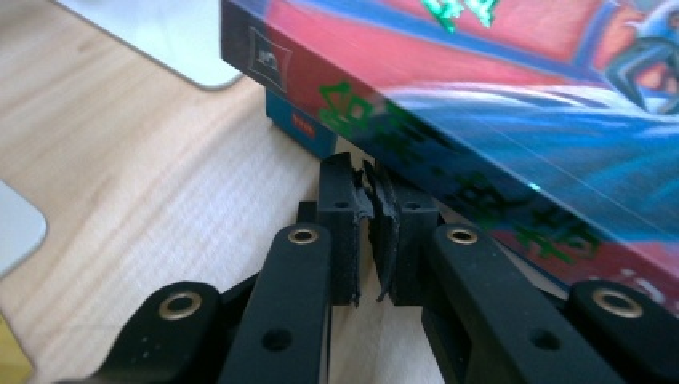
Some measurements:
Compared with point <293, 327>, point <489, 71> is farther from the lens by 2.3 centimetres.
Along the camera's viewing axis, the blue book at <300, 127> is 13.0 centimetres out.
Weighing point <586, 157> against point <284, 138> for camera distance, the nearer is point <586, 157>.
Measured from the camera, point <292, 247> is 7.1 centimetres away.
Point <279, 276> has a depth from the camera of 6.3 centimetres.
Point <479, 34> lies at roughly 7.8 centimetres from the camera.
